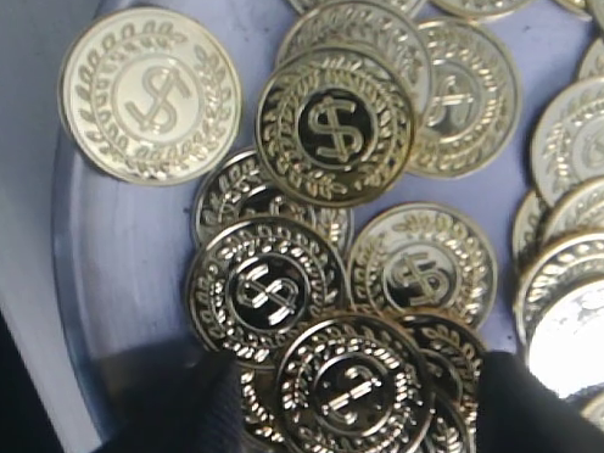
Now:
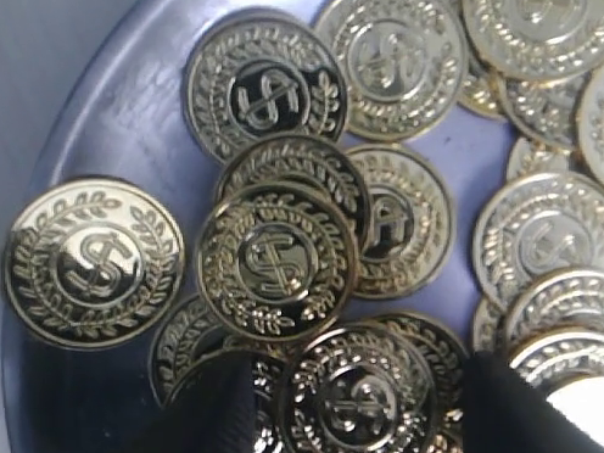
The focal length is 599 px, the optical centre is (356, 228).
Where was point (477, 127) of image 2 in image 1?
[559, 20]
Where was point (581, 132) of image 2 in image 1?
out of view
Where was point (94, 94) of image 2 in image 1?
out of view
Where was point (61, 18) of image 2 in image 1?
out of view
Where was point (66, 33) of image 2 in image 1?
out of view
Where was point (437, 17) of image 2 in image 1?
out of view
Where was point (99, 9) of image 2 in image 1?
out of view
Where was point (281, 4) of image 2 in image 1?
out of view
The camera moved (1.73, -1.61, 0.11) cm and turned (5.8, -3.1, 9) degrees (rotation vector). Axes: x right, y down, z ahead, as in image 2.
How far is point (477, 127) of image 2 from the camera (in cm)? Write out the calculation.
Match in image 1: (559, 20)
Lens distortion: small
With the camera's turn undone = (559, 20) rotated by (-5.8, 3.1, -9) degrees = (558, 52)
Shift in x = 558 - 477 = 81 px
Pixels from centre = 558 - 356 = 202 px
Depth = (focal length · move right - pixels from centre · move ahead) / shift = (599 · 1.73 - 202 · 0.11) / 81 = (1036.27 - 22.22) / 81 = 1014.05 / 81 = 12.5 cm
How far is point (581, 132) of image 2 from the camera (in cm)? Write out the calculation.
Match in image 1: out of view, so can't triangulate
Depth by eye ≈ 12.3 cm
